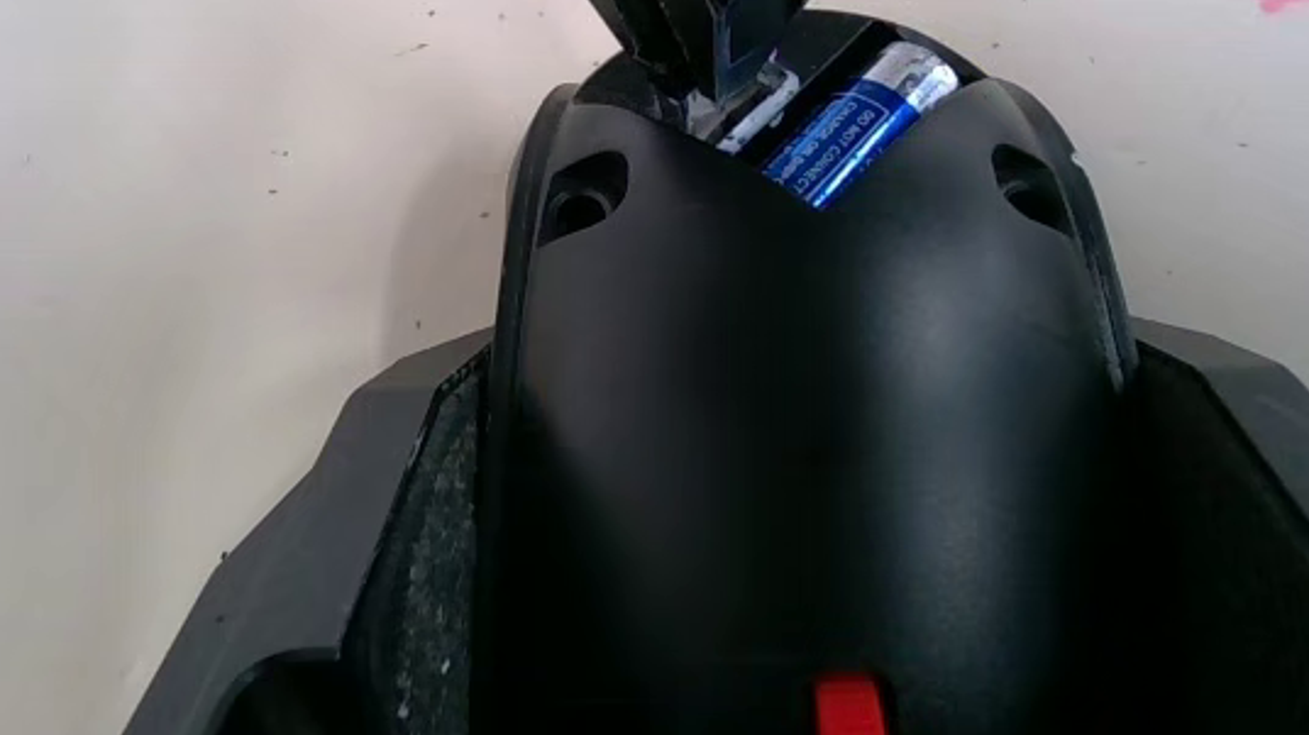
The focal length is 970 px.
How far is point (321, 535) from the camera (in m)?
0.062
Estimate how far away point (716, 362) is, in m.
0.082
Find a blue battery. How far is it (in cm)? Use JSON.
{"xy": [843, 130], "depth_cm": 9.9}
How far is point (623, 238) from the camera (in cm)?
8.9
